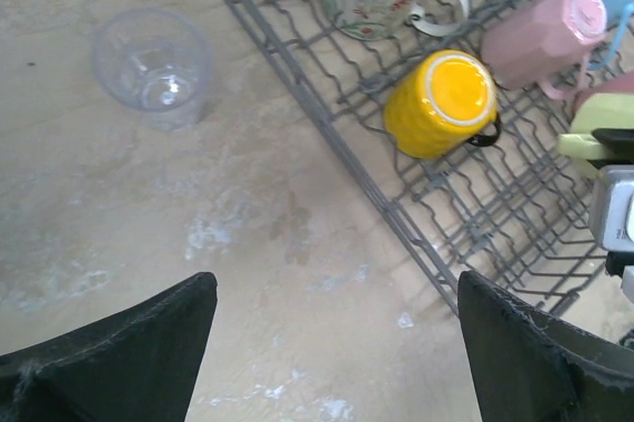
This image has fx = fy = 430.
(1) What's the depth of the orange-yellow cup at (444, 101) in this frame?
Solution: Maybe 39.0 centimetres.
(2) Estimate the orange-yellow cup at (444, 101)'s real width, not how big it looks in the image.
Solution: About 11.3 centimetres across.
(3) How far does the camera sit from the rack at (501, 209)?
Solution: Depth: 49.9 centimetres.
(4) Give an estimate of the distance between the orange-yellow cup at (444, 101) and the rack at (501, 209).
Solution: 17.0 centimetres or so.
